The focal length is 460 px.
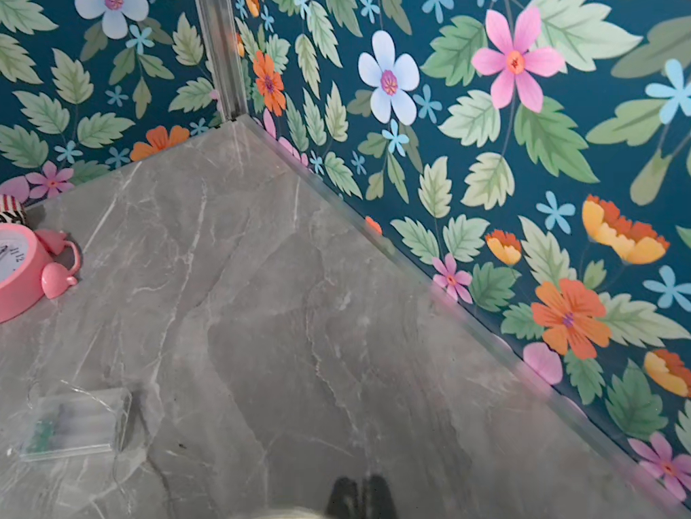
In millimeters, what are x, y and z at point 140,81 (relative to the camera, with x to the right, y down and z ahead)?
(-306, -251, 676)

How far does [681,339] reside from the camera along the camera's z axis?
0.33 meters

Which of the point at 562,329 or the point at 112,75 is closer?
the point at 562,329

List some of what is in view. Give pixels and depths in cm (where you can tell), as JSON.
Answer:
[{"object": "clear battery case", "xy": [79, 421]}, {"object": "table", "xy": [310, 305], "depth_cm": 51.2}]

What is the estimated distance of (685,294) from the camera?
31.2cm

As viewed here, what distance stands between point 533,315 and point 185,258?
39.6cm

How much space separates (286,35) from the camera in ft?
1.84

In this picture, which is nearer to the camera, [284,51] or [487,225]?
[487,225]

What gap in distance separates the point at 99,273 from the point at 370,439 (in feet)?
1.19

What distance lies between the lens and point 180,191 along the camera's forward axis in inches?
25.03

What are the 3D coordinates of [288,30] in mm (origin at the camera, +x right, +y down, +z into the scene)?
(-69, -264, 554)

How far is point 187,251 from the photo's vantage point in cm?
56.3

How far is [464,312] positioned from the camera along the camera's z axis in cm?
51.0

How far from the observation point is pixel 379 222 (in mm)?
580

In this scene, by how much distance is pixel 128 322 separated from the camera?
1.630ft

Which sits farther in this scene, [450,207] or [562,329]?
[450,207]

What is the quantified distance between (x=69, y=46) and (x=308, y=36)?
1.076 feet

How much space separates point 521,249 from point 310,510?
0.28 meters
